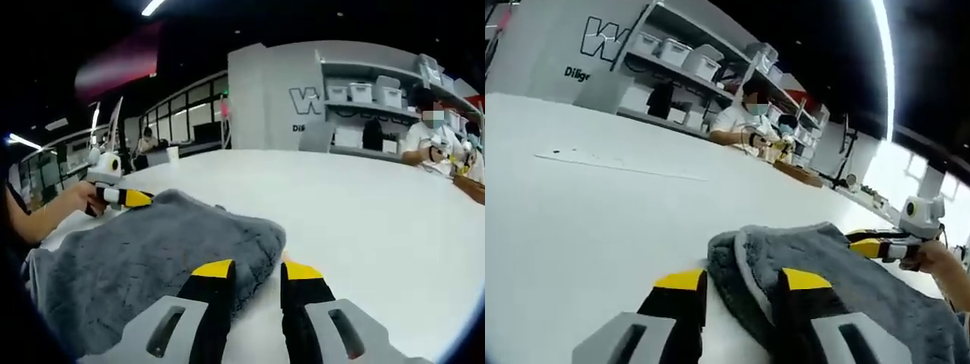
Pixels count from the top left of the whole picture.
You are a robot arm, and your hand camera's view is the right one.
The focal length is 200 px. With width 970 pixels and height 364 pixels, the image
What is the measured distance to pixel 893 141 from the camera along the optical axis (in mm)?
4110

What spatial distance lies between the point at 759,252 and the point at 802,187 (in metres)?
0.76

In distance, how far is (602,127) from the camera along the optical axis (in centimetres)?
41.6

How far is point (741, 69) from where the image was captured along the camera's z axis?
2.66 meters

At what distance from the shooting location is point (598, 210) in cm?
14.4

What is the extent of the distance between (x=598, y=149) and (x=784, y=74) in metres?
4.32

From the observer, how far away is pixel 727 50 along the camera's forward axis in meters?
2.05

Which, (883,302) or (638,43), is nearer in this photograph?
(883,302)

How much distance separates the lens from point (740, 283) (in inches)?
4.19

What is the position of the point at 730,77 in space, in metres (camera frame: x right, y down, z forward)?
(0.023, -1.660, 2.832)

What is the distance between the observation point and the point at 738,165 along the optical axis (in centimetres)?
68.1

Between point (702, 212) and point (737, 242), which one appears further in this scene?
point (702, 212)

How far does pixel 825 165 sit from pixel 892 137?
234.8cm

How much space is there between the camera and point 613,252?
0.11m

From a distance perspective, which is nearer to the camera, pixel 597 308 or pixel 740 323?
pixel 597 308

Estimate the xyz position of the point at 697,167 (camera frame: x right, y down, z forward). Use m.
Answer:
(-0.065, -0.032, 0.423)

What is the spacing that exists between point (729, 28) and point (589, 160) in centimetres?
320.4

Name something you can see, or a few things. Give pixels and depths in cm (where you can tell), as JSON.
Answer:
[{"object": "grey folded towel", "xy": [839, 268], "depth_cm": 15.9}, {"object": "white table", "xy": [551, 212]}]
